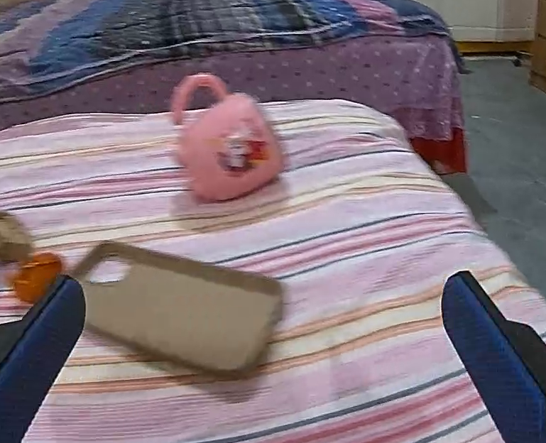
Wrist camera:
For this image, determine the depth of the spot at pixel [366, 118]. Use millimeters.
465

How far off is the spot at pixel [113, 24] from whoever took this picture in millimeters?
943

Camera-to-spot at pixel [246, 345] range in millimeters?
240

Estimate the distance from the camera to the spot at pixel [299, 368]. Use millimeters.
231

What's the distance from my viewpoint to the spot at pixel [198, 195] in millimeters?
371

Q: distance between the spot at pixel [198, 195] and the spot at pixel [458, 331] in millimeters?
293

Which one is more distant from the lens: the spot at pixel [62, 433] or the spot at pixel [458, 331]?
spot at pixel [62, 433]

